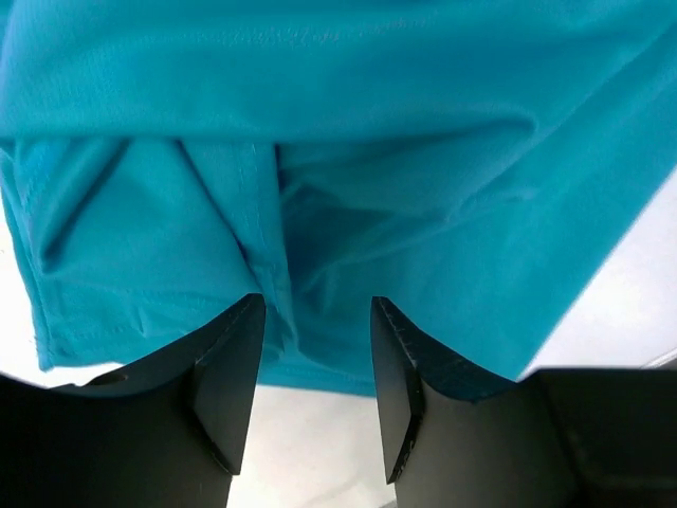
Question: Estimate depth: the spot at pixel <605, 233>.
Answer: Around 19.1 cm.

Question: Quick one: depth of the spot at pixel <209, 377>?
Answer: The spot at pixel <209, 377> sits about 8.8 cm away.

Question: Which sits closer to the camera, the spot at pixel <207, 425> or the spot at pixel <190, 176>, in this frame?
Answer: Looks like the spot at pixel <207, 425>.

